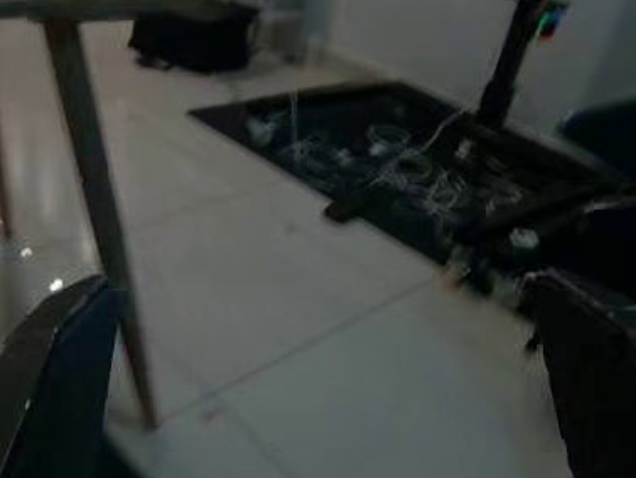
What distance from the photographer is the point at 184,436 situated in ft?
3.596

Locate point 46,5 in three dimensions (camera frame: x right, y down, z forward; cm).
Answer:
(-28.1, -24.1, 69.0)

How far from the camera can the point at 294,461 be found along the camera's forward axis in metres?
1.089

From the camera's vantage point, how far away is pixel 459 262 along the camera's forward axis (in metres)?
1.568

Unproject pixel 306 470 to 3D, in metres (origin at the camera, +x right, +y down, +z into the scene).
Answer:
(-0.019, 0.354, 1.080)

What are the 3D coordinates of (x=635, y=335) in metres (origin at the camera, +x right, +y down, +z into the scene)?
(0.039, 0.012, 0.087)

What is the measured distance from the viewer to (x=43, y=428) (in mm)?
74

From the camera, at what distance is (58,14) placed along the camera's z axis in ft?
2.328

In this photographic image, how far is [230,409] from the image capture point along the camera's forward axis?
1.161m

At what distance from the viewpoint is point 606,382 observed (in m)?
0.091

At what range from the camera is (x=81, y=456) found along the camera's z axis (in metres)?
0.090

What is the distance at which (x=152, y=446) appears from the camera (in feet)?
3.508
